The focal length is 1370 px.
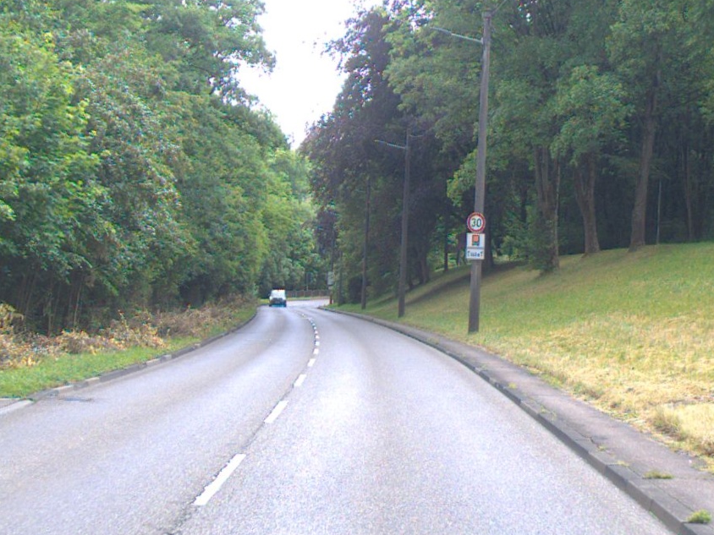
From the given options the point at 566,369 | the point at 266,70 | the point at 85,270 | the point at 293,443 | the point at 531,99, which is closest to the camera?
the point at 293,443

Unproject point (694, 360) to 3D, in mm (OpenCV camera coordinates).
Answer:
(5232, 1371, 20865)

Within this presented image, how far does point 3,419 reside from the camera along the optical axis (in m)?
16.3

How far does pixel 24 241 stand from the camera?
3053cm

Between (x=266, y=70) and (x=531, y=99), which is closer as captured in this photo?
(x=531, y=99)

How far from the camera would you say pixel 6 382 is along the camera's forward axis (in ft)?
64.2

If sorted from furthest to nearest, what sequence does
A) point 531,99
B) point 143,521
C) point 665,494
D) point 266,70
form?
point 266,70, point 531,99, point 665,494, point 143,521

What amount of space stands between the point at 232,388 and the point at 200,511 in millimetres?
12184

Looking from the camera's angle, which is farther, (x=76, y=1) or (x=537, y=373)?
(x=76, y=1)

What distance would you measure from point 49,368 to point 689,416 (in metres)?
11.7

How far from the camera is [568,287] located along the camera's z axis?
52.2 m

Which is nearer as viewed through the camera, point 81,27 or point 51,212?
point 51,212

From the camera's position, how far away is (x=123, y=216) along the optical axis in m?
34.5

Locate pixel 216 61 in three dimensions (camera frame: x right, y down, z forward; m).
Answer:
(-6.86, -9.67, 68.04)

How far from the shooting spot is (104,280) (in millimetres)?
39961

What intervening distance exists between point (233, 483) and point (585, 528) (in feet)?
10.8

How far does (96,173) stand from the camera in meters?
32.5

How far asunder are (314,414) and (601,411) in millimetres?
3627

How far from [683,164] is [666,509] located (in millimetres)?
69303

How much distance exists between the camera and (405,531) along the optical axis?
8942mm

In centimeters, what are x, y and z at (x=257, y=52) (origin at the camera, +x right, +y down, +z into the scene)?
(-543, -1124, 7554)

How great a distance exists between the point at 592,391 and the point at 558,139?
34736mm

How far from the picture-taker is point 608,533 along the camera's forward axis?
8.82m
